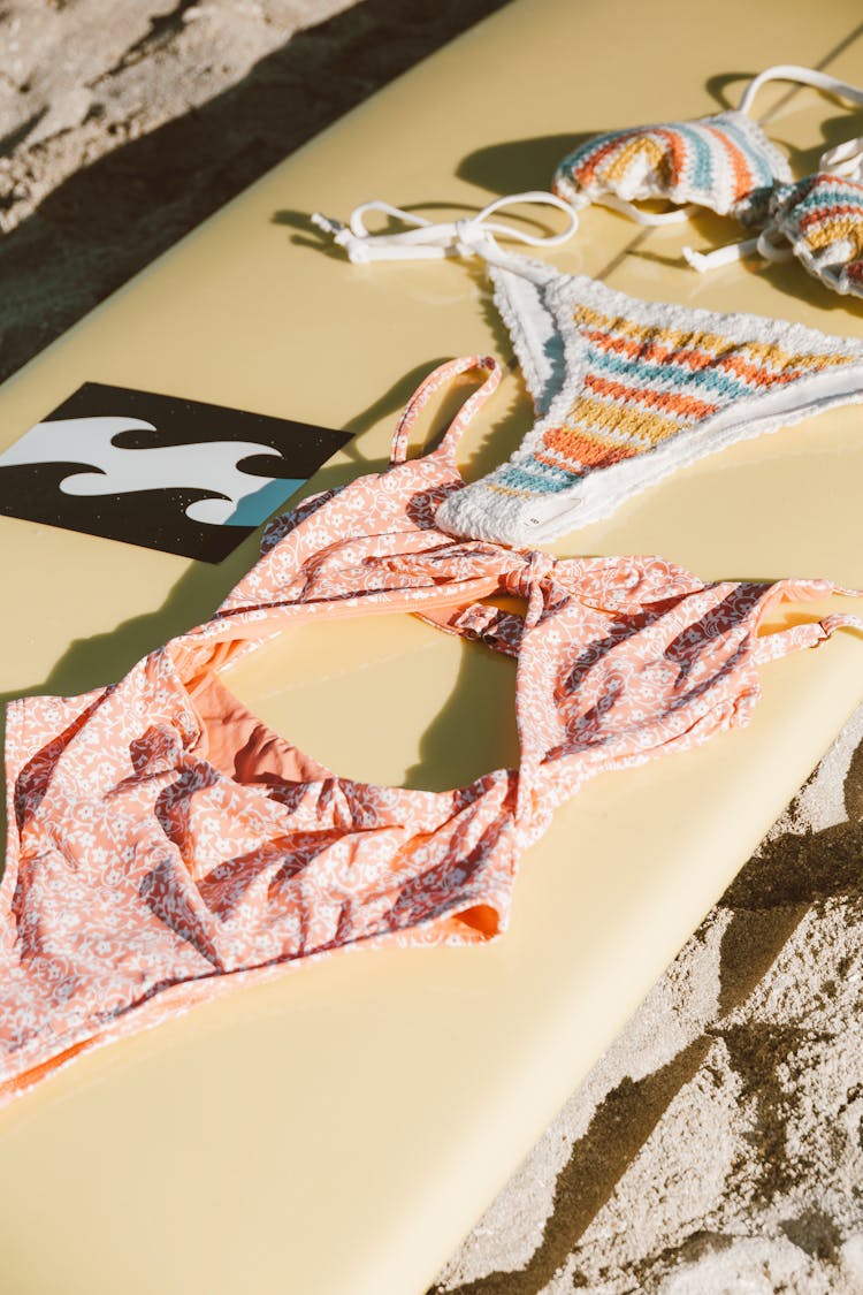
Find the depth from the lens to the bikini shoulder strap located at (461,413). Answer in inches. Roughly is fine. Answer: I'd say 43 in.
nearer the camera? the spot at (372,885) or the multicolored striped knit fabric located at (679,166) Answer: The spot at (372,885) is nearer the lens.
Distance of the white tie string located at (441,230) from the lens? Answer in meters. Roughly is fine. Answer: About 1.21 m from the camera.
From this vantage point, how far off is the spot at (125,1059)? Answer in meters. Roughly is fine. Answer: About 0.85 m from the camera.
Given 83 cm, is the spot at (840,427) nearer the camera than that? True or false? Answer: False.
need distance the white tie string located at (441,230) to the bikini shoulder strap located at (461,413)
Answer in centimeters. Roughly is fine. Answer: I'd say 17 cm.
